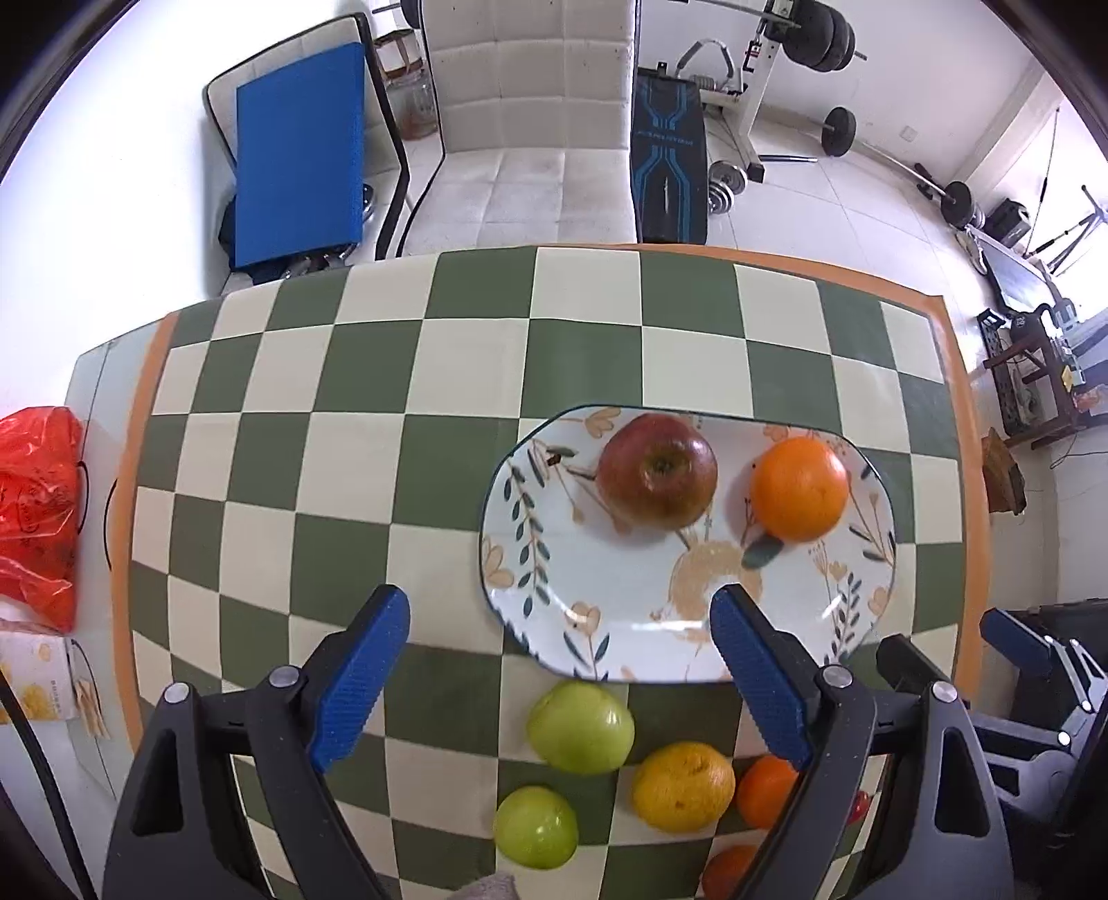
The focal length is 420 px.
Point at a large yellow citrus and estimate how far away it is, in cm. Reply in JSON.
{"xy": [683, 788], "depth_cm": 17.5}
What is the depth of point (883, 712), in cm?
6.1
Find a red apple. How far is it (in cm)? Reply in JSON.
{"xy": [656, 473], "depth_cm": 19.9}
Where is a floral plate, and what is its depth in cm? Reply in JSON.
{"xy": [602, 598], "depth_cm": 24.1}
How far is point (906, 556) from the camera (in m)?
0.246
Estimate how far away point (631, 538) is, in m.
0.248
